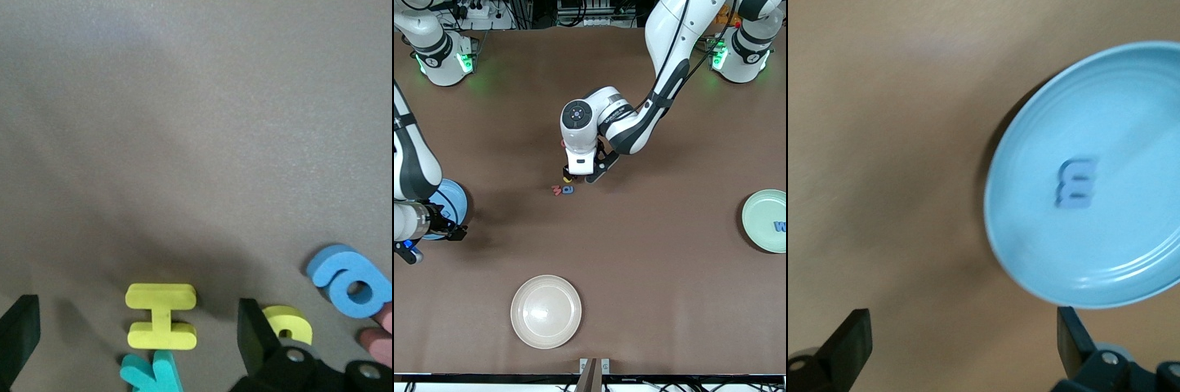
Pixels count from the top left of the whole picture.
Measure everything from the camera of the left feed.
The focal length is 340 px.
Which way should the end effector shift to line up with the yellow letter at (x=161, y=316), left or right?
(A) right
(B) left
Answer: A
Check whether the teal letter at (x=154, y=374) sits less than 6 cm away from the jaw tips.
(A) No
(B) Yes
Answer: B
